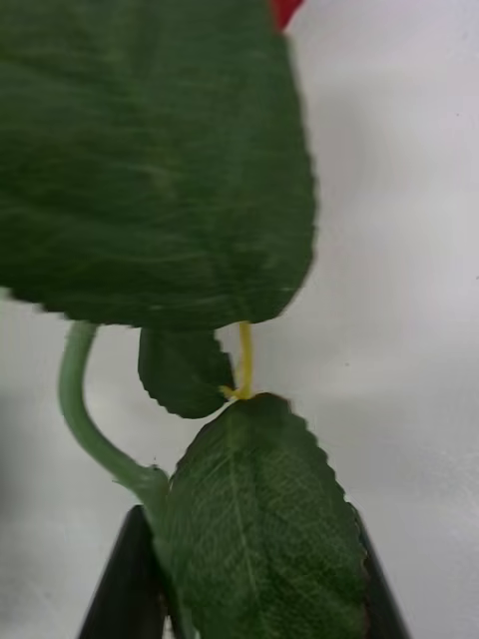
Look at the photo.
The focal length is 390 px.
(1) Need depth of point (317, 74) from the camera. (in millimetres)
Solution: It's 104 millimetres away.
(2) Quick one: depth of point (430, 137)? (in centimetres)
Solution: Close to 10.3 centimetres.
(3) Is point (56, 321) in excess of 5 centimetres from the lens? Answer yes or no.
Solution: Yes.
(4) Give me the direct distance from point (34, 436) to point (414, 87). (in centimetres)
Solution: It's about 14.7 centimetres.
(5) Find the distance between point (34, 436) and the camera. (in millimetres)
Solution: The depth is 120 millimetres.
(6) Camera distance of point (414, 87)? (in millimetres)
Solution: Approximately 102 millimetres.
